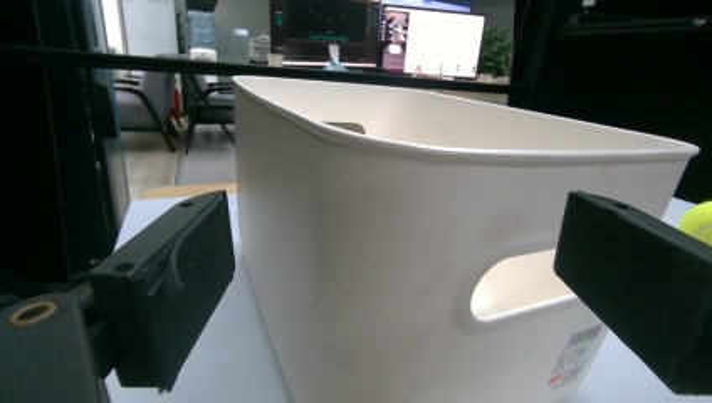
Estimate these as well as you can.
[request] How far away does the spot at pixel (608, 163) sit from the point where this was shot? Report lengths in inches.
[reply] 5.1 in
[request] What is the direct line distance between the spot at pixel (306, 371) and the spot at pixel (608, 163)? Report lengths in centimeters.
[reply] 14.3 cm
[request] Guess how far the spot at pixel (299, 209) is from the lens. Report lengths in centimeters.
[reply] 13.7 cm
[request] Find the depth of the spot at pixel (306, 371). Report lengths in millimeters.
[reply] 154 mm
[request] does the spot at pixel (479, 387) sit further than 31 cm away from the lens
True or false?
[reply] false
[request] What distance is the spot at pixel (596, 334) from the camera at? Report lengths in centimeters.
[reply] 18.8 cm
